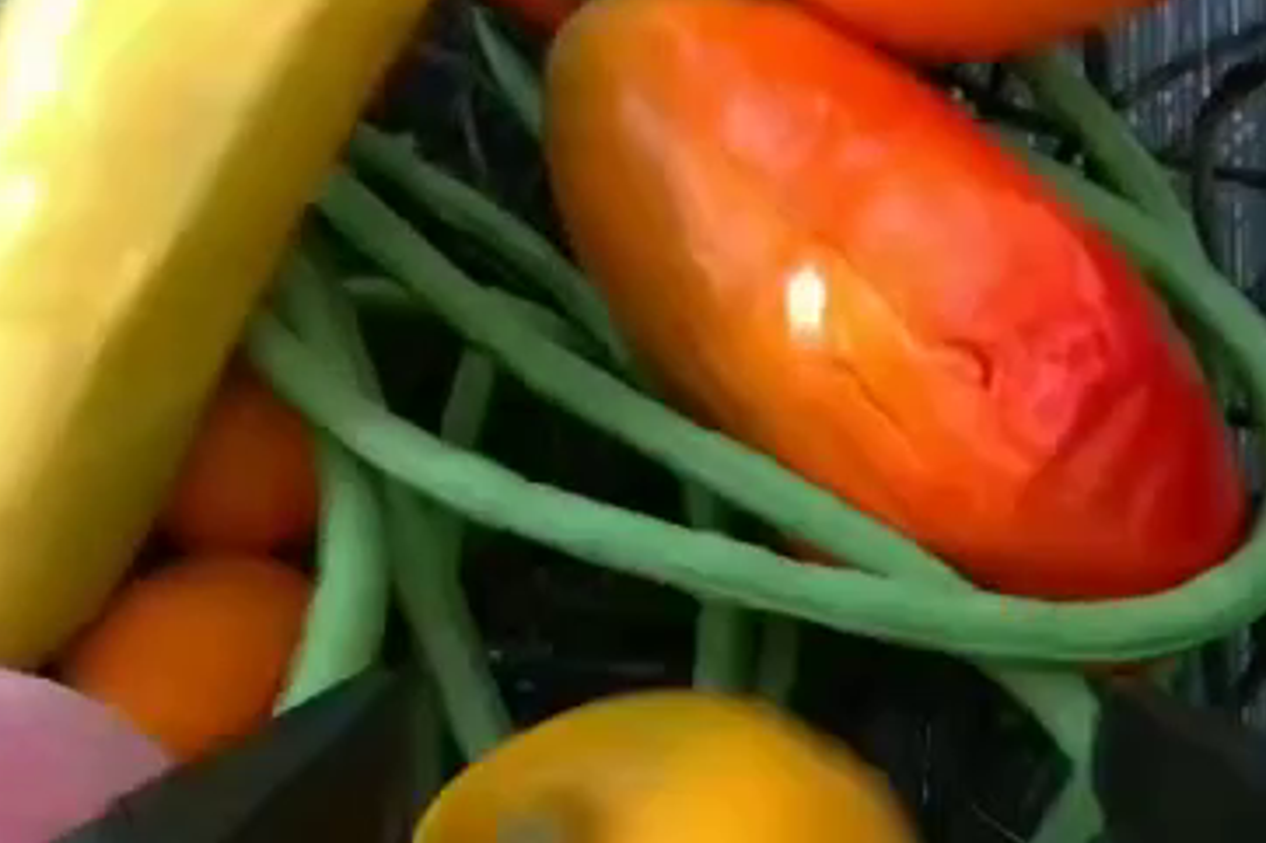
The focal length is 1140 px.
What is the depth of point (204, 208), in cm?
12.0
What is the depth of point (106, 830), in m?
0.071
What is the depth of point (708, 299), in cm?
13.5
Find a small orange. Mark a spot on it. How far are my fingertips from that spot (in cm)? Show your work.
Where the fingertips would meet: pixel (776, 732), depth ≈ 11.0 cm
Small orange: pixel (250, 501), depth ≈ 13.8 cm
Ahead = object depth − fingertip depth = 13.8 − 11.0 = 2.8 cm
Right of the fingertips ≈ -6.1 cm
Down from the fingertips ≈ -2.3 cm
Total distance = √(ahead² + right² + down²) = √(2.8² + (-6.1)² + (-2.3)²) = 7.1 cm
